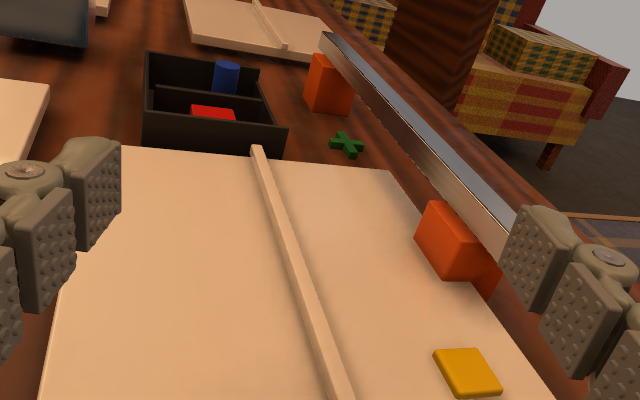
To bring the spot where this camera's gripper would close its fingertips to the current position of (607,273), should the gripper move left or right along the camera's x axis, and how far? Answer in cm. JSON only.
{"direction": "right", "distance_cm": 6.8}

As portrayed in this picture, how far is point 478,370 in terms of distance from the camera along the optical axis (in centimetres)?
27.6

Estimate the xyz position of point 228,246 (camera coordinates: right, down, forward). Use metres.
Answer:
(-0.058, 0.030, 0.319)

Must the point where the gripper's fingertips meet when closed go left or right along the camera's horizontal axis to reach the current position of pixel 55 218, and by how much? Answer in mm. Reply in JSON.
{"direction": "left", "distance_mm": 56}

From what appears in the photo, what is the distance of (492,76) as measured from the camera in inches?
95.31

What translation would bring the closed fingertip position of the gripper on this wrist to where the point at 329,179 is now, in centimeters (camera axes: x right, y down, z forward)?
(0.8, -1.9, 28.0)

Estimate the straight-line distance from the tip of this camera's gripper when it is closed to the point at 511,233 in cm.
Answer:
5.8

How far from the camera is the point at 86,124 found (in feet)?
1.488

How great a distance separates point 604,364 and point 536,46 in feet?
8.856

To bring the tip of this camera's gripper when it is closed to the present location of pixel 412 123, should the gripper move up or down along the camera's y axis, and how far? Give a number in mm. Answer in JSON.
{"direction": "up", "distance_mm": 67}

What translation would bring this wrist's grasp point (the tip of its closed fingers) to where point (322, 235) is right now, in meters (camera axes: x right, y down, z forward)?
(0.001, 0.023, 0.206)

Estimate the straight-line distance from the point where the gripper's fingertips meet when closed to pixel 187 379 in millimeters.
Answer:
130

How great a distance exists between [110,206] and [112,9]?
2.429ft

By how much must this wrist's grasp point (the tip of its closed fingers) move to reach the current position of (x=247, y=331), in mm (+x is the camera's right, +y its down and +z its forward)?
(-39, 67, 114)

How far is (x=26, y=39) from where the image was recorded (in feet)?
1.741

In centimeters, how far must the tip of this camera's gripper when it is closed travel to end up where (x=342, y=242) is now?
20.8

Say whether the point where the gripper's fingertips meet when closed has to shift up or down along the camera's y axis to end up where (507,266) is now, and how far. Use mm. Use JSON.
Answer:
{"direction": "down", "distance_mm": 18}

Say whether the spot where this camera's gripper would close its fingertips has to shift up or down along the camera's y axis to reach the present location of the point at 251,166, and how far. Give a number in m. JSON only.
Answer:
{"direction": "up", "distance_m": 0.029}

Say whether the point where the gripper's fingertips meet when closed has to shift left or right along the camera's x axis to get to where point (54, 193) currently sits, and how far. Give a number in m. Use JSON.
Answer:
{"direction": "left", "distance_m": 0.058}

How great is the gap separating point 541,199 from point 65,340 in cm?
50.7
